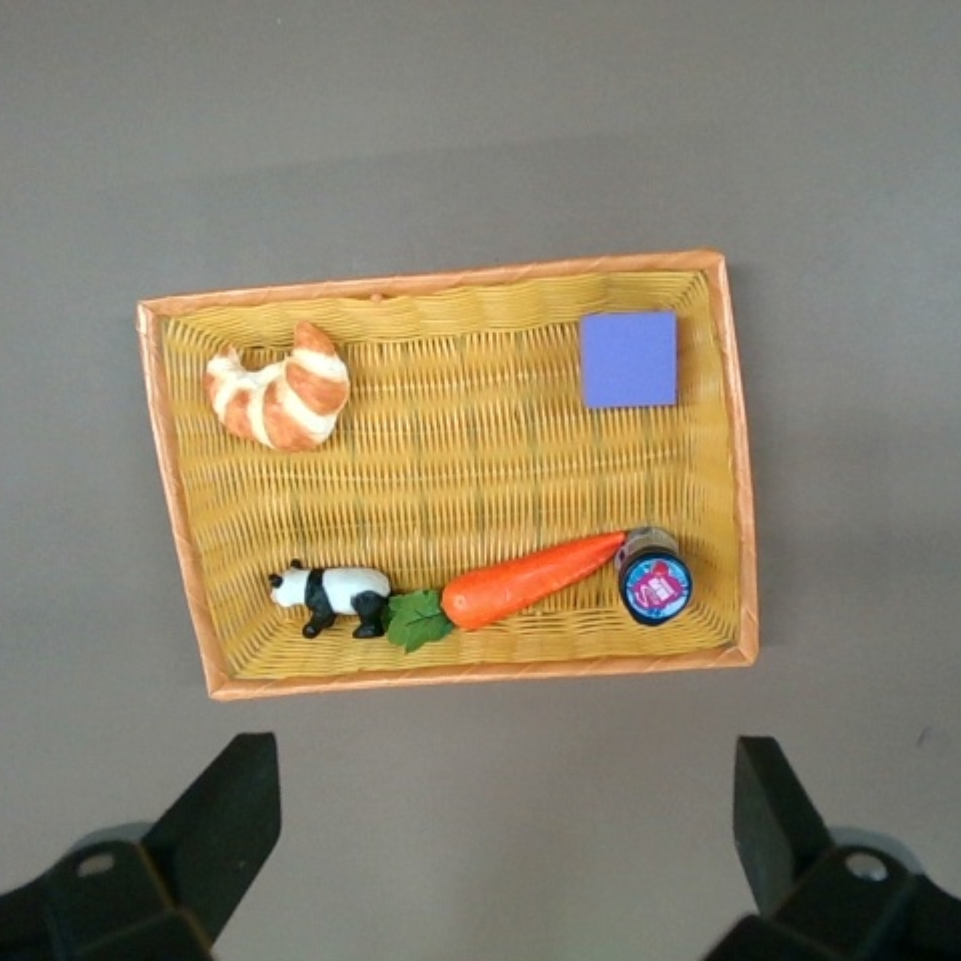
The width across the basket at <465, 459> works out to 27.7 cm.
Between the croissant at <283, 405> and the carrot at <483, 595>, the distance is 19.2 cm.
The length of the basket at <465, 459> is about 39.4 cm.
